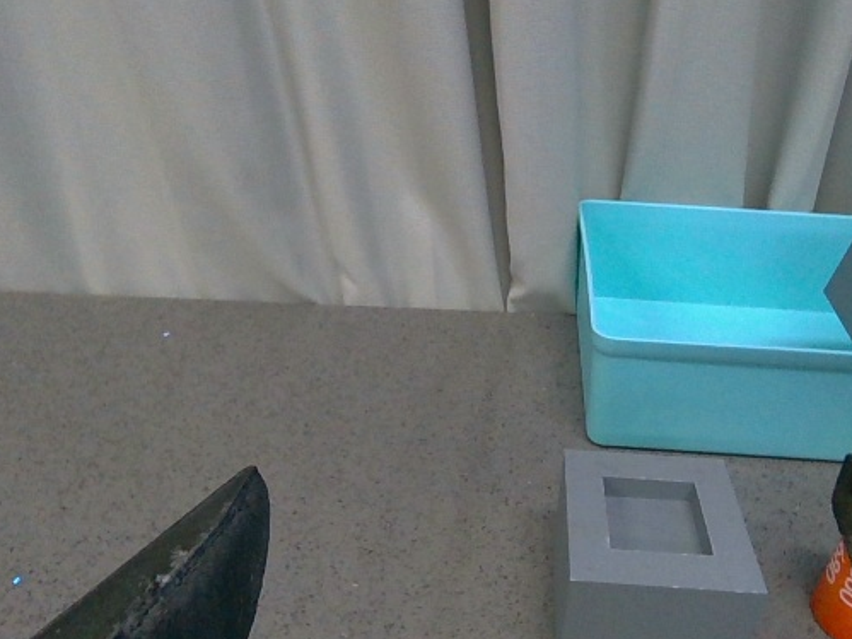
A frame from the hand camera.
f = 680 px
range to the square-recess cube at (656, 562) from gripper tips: 0.25 m
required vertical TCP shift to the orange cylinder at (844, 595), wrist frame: Down 0.23 m
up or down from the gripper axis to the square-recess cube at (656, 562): Down
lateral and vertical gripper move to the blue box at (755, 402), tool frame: Right 0.18 m; down 0.19 m
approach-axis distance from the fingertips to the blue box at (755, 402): 0.31 m
